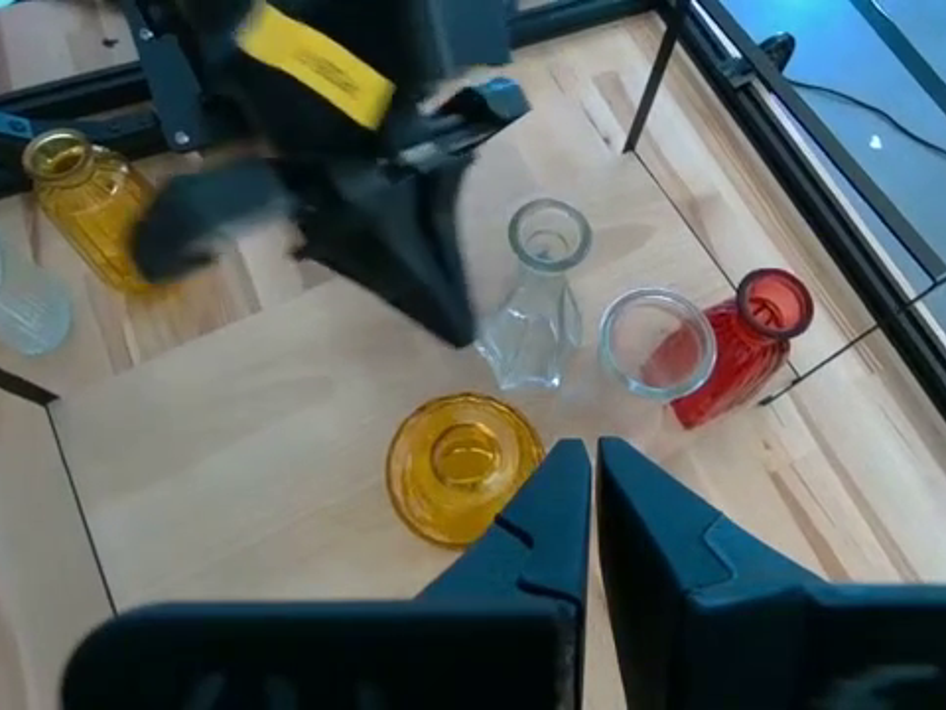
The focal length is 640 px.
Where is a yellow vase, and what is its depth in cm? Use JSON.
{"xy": [91, 188], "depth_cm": 36.3}
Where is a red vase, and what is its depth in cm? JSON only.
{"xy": [757, 318], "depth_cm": 32.2}
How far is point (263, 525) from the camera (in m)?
0.346
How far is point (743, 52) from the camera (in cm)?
52.2
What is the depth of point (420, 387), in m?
0.382
